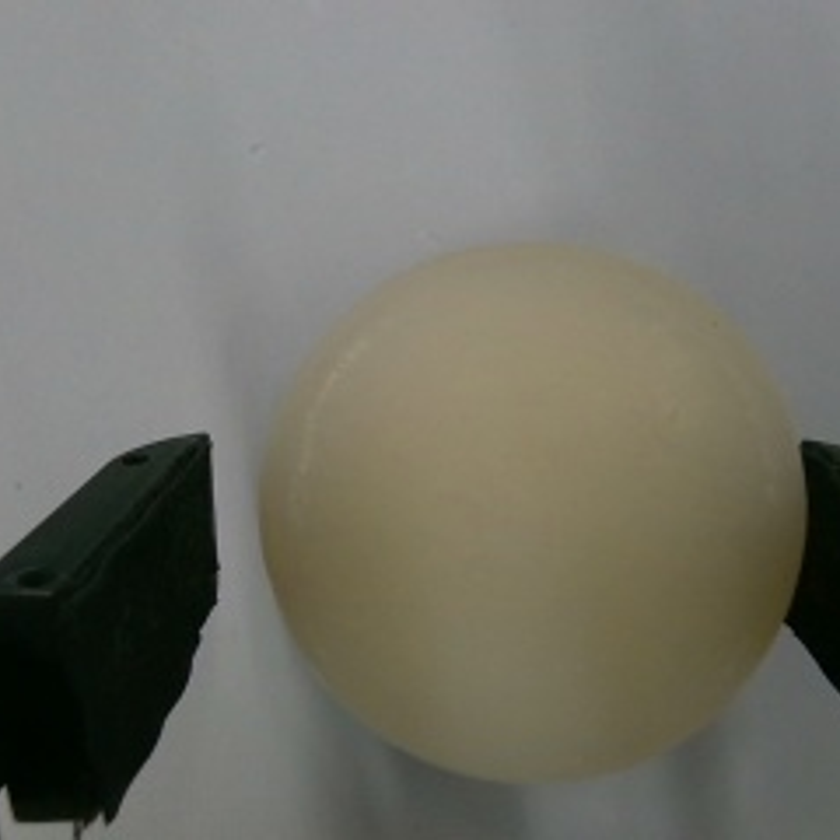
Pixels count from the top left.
the round cream soap bar at [533, 481] width: 6.1 centimeters
